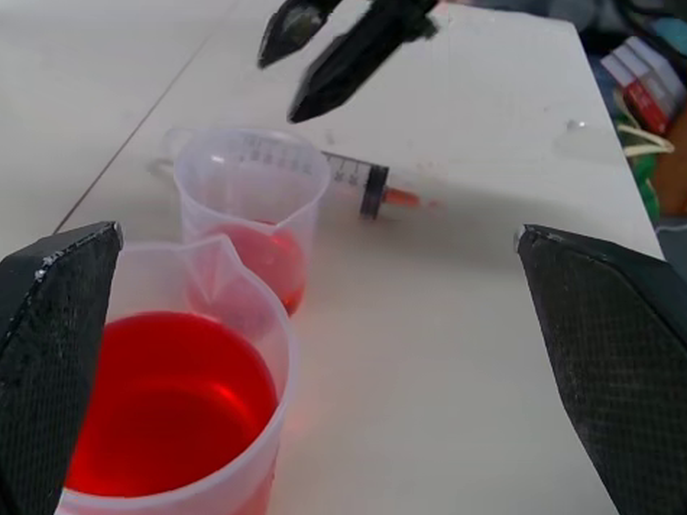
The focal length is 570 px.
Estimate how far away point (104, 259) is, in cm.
9.1
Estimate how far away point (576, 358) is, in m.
0.08
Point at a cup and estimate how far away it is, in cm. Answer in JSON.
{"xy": [252, 187], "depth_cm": 31.7}
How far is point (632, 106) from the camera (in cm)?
134.3
